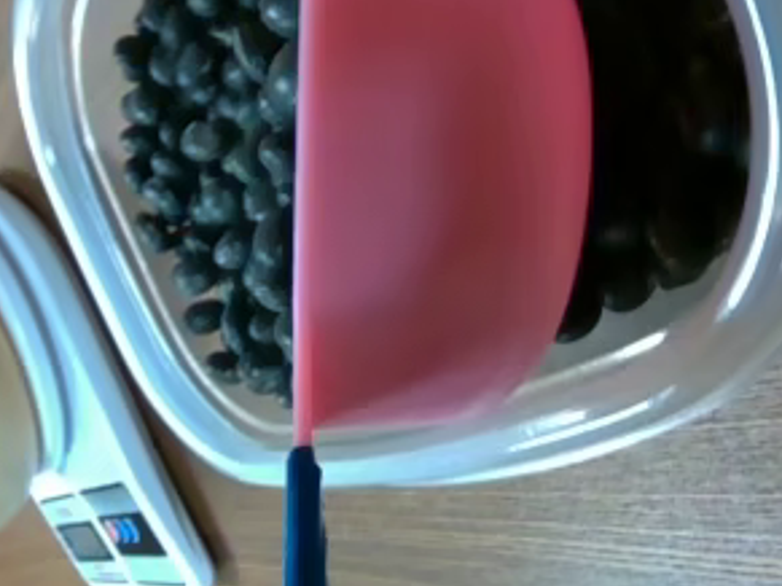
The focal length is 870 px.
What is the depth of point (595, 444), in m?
0.105
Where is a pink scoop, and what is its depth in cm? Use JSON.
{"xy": [447, 122], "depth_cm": 10.0}
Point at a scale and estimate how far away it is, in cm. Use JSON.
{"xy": [114, 509], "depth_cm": 40.3}
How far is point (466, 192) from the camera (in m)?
0.101
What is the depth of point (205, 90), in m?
0.169
